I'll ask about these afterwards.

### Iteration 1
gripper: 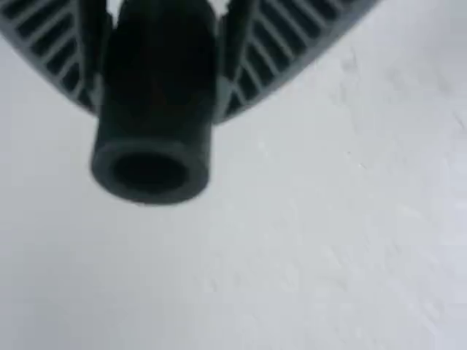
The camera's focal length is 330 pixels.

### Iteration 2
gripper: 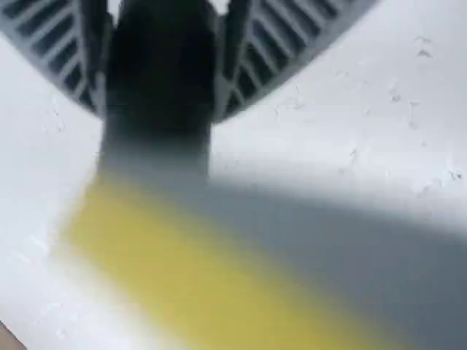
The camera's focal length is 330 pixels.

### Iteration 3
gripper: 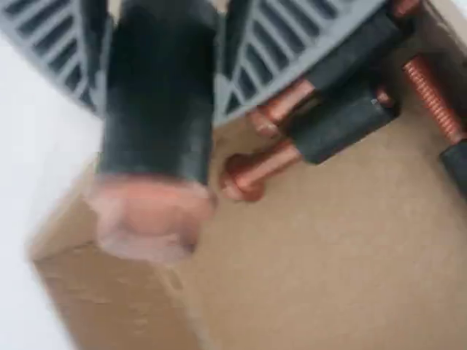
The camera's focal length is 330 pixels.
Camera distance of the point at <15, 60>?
In camera coordinates, the point at <15, 60> has a depth of 21.7 cm.

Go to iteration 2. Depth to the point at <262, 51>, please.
The camera is separated from the point at <262, 51> by 9.9 cm.

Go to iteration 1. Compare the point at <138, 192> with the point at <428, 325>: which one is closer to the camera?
Comparing the point at <138, 192> with the point at <428, 325>, the nearer to the camera is the point at <138, 192>.

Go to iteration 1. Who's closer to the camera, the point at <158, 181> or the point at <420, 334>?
Comparing how far the point at <158, 181> and the point at <420, 334> are from the camera, the nearer is the point at <158, 181>.

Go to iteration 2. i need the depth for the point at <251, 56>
The point at <251, 56> has a depth from the camera of 10.0 cm.

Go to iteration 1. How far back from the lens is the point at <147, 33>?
From where the picture was taken, the point at <147, 33> is about 6.0 cm away.

